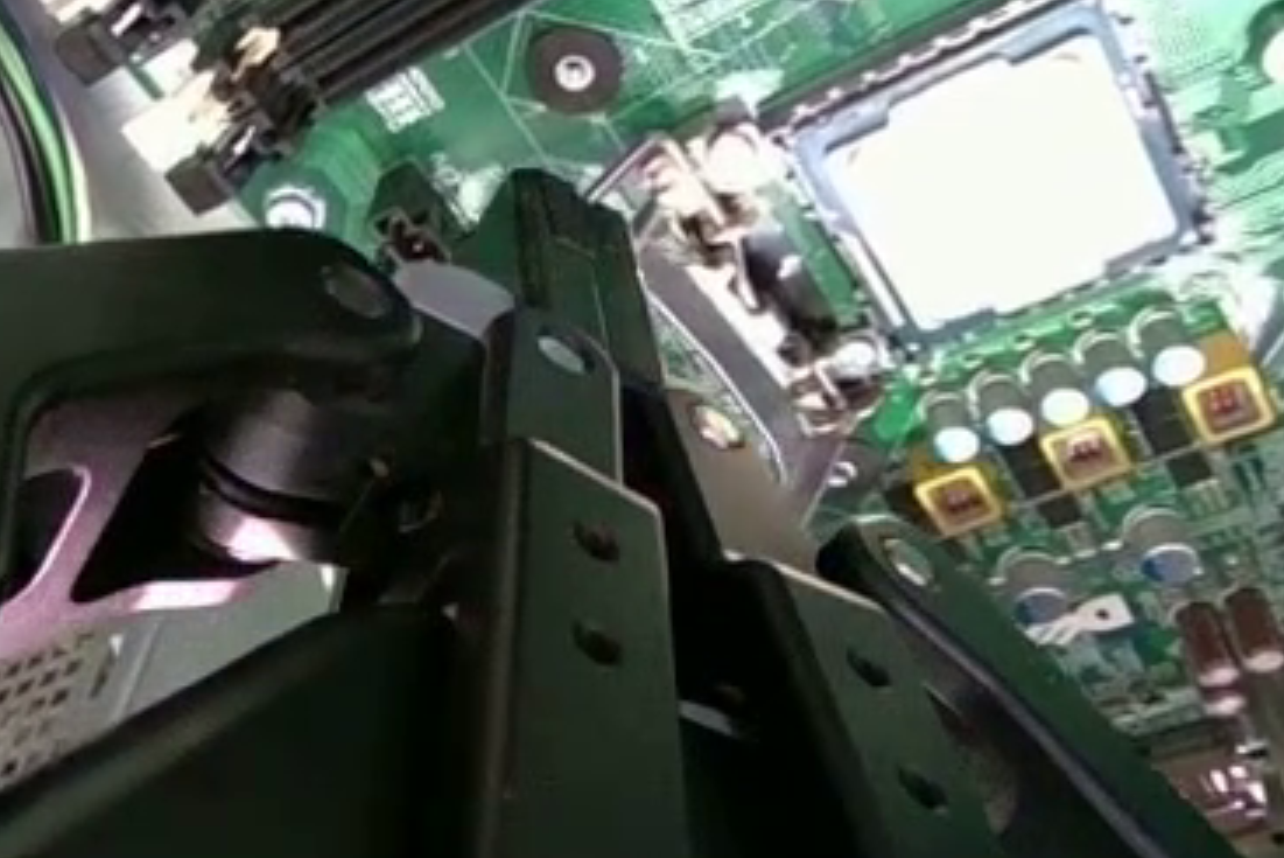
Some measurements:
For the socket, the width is 3.6 centimetres.
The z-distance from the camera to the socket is 16.9 centimetres.
